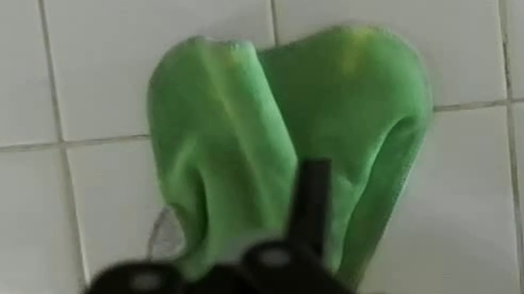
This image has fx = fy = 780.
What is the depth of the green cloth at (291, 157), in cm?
38.1
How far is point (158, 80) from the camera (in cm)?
38.0
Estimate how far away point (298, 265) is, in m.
0.118
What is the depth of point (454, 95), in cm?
38.6
